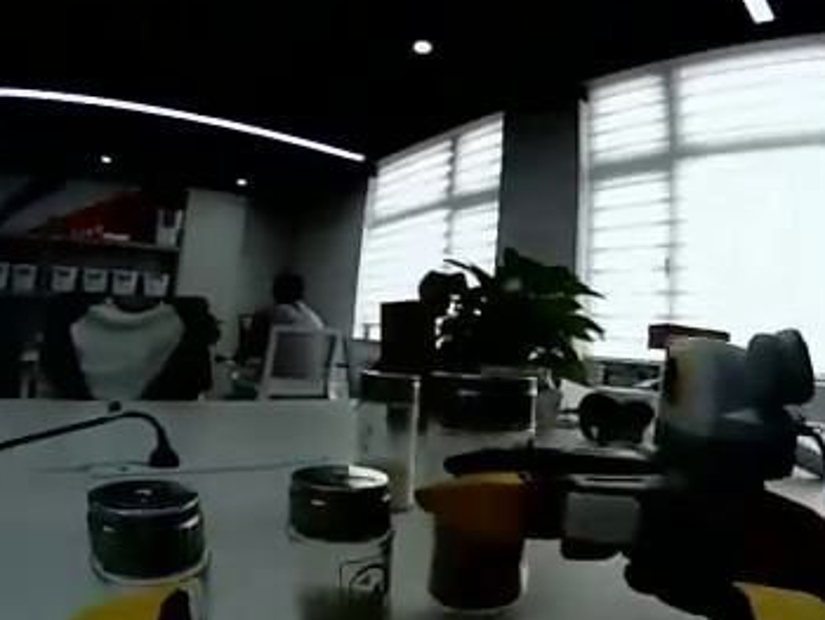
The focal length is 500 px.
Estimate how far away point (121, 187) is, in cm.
393.3
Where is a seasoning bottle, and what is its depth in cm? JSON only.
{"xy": [340, 503], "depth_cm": 18.5}
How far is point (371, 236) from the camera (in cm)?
428.3
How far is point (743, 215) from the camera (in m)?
2.021
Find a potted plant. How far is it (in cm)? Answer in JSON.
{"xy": [515, 319], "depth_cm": 93.5}
